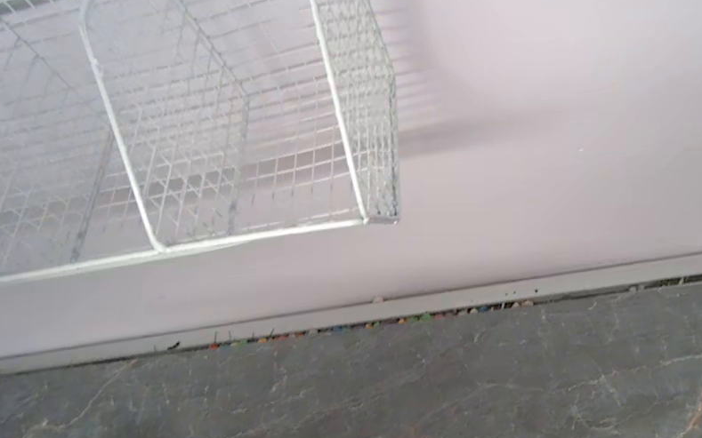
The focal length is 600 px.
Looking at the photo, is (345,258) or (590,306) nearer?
(590,306)

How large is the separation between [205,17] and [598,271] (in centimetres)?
39.3

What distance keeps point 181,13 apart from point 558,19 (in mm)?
244

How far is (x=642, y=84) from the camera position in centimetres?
41.5

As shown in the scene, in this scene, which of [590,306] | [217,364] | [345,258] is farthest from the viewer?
[217,364]

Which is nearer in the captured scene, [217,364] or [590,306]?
[590,306]

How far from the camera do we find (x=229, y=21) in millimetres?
420

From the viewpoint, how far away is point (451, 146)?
1.589 feet

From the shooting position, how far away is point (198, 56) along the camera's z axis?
0.45 meters

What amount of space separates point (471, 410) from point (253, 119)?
292mm

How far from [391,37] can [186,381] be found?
0.42 metres

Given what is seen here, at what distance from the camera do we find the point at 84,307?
0.71 m

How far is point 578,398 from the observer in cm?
48.1

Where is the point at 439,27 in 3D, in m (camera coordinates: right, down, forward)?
(0.063, -0.120, 0.410)

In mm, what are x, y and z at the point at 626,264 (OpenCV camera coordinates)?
(272, 41, 548)

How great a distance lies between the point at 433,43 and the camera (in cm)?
42.0

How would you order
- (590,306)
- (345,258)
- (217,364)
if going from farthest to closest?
(217,364) → (345,258) → (590,306)

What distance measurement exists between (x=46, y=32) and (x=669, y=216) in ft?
1.63

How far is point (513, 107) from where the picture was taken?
446 mm

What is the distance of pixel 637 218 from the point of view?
51.0 cm

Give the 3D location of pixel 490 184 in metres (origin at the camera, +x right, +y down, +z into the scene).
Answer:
(0.123, -0.028, 0.507)

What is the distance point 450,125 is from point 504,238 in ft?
0.44
